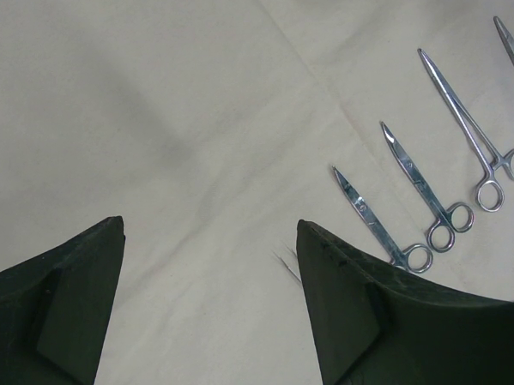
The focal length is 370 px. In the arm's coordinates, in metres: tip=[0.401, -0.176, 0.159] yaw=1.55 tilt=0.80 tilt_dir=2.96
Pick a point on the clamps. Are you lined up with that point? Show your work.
Clamps: at (451, 100)
Going straight down, the gripper lands at: (182, 190)
Gap right in the picture ≈ 0.230 m
Gap up in the picture ≈ 0.073 m
Picture right, in the arm's axes = (cos(yaw), sin(yaw)) = (cos(1.55), sin(1.55)) = (0.021, 1.000)
Picture up, in the arm's axes = (-sin(yaw), cos(yaw)) = (-1.000, 0.021)
Move = gap right × picture right + gap up × picture up = 0.230 × (0.021, 1.000) + 0.073 × (-1.000, 0.021) = (-0.068, 0.232) m
Target = tip + move = (0.401, -0.176) + (-0.068, 0.232) = (0.333, 0.056) m
Distance to move = √((-0.068)² + 0.232²) = 0.242 m
Lined up (within 0.02 m)? 0.242 ≥ 0.02, so no
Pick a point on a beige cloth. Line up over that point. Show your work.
Beige cloth: at (23, 103)
Going straight down, the gripper lands at: (182, 190)
Gap right in the picture ≈ -0.110 m
Gap up in the picture ≈ 0.064 m
Picture right, in the arm's axes = (cos(yaw), sin(yaw)) = (cos(1.55), sin(1.55)) = (0.021, 1.000)
Picture up, in the arm's axes = (-sin(yaw), cos(yaw)) = (-1.000, 0.021)
Move = gap right × picture right + gap up × picture up = -0.110 × (0.021, 1.000) + 0.064 × (-1.000, 0.021) = (-0.066, -0.109) m
Target = tip + move = (0.401, -0.176) + (-0.066, -0.109) = (0.335, -0.285) m
Distance to move = √((-0.066)² + (-0.109)²) = 0.127 m
Lined up before moving (within 0.02 m)? 0.127 ≥ 0.02, so no
